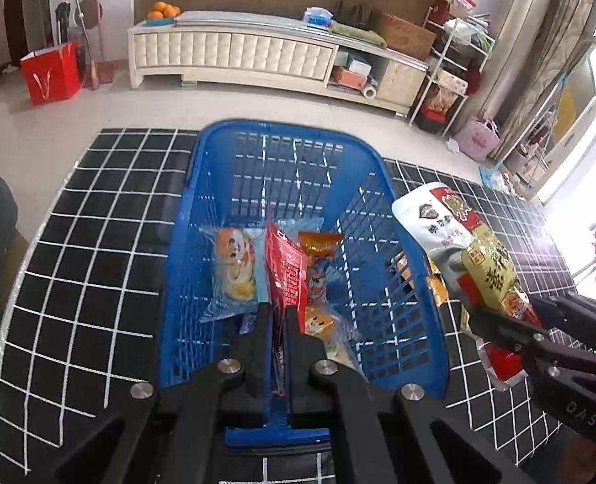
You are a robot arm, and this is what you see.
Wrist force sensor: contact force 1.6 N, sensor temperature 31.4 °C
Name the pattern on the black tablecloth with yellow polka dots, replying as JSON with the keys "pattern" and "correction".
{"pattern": "white grid lines", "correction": "The black tablecloth has a white grid, not yellow polka dots."}

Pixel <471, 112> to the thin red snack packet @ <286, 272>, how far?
196.8 cm

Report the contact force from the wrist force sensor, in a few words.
1.6 N

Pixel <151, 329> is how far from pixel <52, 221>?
21.3 cm

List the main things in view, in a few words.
Basket, snack packets, pouch, grippers, table, cabinet, shelf rack, red bag, oranges

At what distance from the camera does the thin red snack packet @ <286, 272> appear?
13.7 cm

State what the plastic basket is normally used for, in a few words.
Holding and carrying items

